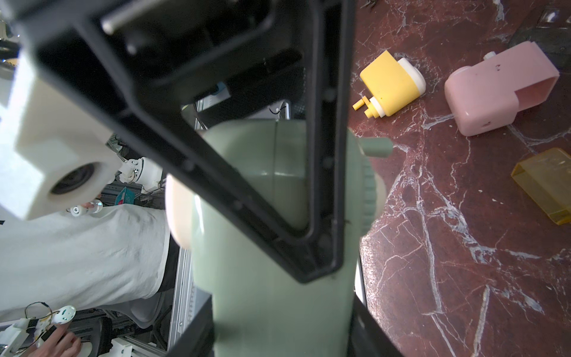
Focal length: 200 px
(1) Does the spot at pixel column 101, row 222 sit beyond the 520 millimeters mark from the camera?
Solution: yep
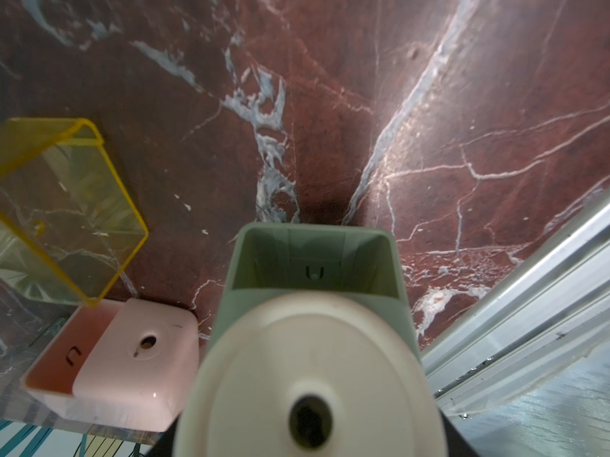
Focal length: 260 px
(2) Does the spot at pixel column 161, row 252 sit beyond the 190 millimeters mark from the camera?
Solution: nope
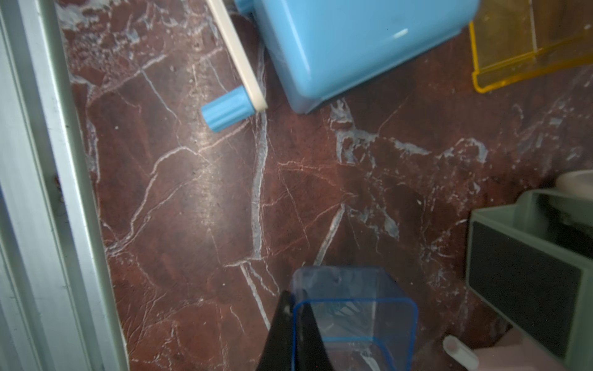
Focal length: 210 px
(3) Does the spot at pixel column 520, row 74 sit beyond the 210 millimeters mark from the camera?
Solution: nope
